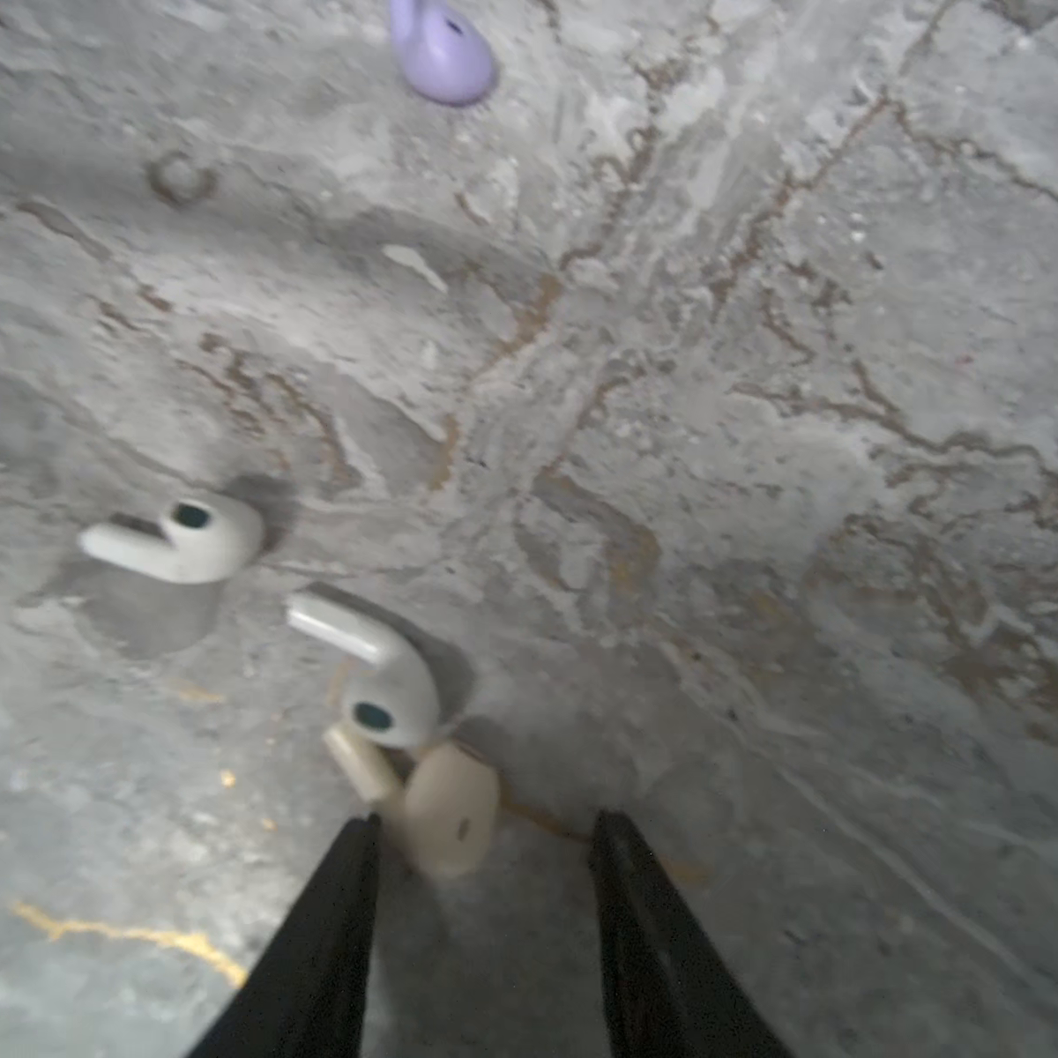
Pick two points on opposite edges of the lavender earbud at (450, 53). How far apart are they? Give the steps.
Actual size ≈ 1.9 cm
Opposite edges: (395, 53), (493, 53)
Apparent size = 493 - 395 = 98 px
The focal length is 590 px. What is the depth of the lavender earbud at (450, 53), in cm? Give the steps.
Distance = focal length · actual size / apparent size = 590 · 1.9 / 98 = 11.4 cm
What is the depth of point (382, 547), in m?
0.107
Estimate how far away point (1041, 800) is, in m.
0.098
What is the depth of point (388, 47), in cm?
12.3
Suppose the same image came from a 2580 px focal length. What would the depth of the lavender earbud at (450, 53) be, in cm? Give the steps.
Distance = focal length · actual size / apparent size = 2580 · 1.9 / 98 = 50.0 cm
